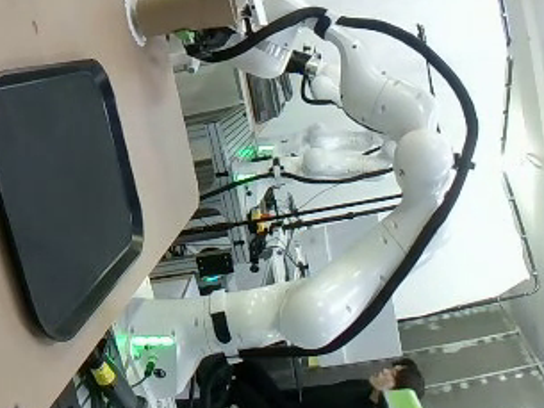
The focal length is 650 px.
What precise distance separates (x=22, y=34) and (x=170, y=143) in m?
0.627

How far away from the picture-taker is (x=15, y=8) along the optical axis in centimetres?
65.1

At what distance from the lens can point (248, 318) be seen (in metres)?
1.094

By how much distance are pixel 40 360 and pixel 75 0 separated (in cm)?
53.1

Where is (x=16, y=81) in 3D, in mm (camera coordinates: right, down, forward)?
(-254, -124, 605)

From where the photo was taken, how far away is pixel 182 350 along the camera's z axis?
1.083m

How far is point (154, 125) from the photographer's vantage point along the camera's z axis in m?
1.168

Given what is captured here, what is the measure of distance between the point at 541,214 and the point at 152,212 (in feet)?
13.074

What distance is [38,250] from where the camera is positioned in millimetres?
608

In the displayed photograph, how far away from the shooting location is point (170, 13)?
1135 millimetres

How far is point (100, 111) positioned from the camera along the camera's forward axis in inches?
34.41

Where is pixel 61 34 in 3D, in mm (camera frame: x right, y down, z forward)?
(-269, -219, 784)

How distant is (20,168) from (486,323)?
463.6 centimetres

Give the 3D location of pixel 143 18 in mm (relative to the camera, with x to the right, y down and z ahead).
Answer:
(-235, -346, 1152)

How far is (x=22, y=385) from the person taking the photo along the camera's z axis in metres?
0.521

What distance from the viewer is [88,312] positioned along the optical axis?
2.251 feet
